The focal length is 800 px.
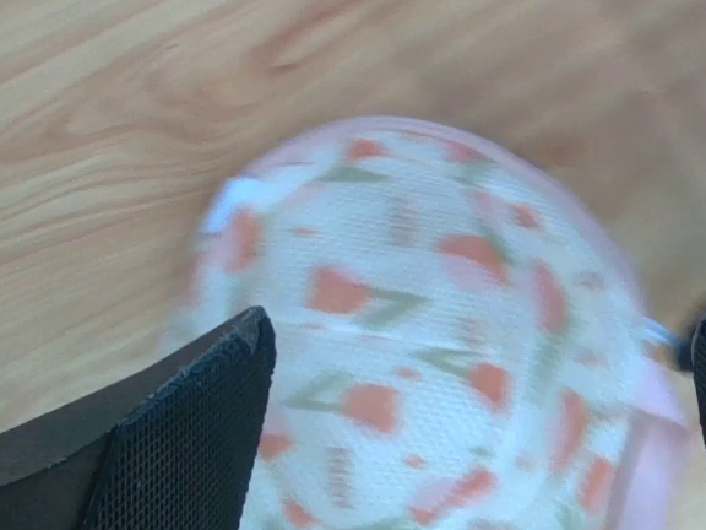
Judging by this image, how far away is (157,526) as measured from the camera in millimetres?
104

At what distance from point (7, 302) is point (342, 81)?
152 millimetres

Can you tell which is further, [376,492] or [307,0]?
[307,0]

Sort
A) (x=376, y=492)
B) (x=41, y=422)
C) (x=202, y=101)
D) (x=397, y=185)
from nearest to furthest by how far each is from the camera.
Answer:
(x=41, y=422) → (x=376, y=492) → (x=397, y=185) → (x=202, y=101)

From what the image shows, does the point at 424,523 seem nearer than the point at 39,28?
Yes

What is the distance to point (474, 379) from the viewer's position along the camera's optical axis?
296 mm

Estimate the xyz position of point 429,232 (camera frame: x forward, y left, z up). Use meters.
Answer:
(0.304, -0.030, 0.013)

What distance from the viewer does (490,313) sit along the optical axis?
30.0 cm

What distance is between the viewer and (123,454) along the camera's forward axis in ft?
0.309

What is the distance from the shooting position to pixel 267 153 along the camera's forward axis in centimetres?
32.4

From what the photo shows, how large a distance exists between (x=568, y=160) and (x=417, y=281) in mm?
99

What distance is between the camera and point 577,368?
0.306 m

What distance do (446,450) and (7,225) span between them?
181 mm

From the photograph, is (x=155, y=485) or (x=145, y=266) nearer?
(x=155, y=485)

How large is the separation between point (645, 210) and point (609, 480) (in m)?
0.120

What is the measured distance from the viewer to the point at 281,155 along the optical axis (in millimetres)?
321

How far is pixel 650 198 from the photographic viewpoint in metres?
0.348

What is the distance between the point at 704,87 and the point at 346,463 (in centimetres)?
23.9

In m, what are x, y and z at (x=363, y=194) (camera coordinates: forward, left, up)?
(0.307, -0.005, 0.027)

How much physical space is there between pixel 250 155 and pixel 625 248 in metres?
0.167

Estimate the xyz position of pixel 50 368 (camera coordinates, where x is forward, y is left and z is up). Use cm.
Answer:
(31.2, 10.8, -3.7)

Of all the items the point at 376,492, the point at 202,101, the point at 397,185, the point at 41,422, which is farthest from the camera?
the point at 202,101

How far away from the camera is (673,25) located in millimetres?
358
